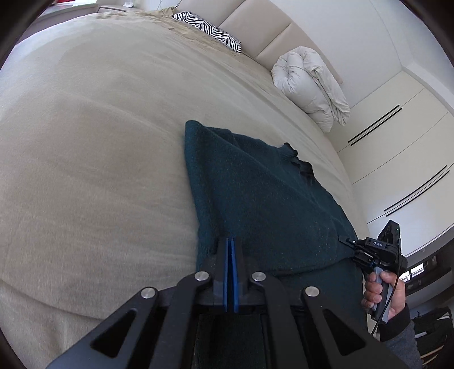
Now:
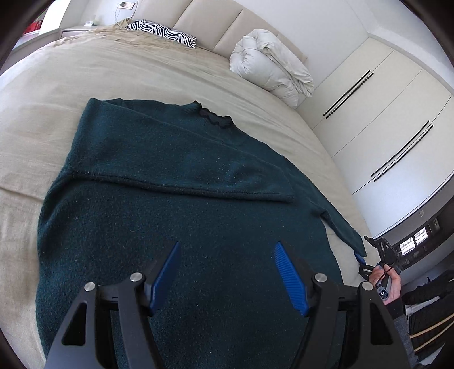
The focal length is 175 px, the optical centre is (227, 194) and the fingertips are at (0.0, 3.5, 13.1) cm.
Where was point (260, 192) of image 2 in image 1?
[339, 255]
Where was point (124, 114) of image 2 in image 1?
[246, 163]
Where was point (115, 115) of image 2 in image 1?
[236, 162]
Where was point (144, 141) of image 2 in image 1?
[272, 210]
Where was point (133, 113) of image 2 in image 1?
[254, 163]
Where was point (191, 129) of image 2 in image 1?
[293, 183]
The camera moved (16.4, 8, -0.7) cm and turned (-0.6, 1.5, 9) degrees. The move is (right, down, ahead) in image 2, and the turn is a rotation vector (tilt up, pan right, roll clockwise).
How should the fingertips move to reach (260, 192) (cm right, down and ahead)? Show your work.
In image 1: (339, 255)
Lens distortion: too large to triangulate
Depth ~ 27.7 cm
Right of the camera ~ 5.4 cm
Down from the camera ~ -0.4 cm
From the fingertips = (right, down, depth) - fingertips = (5.4, -0.4, 27.7) - (0.0, 3.5, 13.1) = (5.4, -3.9, 14.6) cm
If I closed now, would that point be between the fingertips? no
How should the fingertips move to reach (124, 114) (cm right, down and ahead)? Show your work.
In image 1: (246, 163)
Lens distortion: too large to triangulate
Depth ~ 20.9 cm
Right of the camera ~ -15.4 cm
Down from the camera ~ -12.1 cm
From the fingertips = (right, down, depth) - fingertips = (-15.4, -12.1, 20.9) - (0.0, 3.5, 13.1) = (-15.4, -15.6, 7.8) cm
If I closed now, would that point be between the fingertips? no
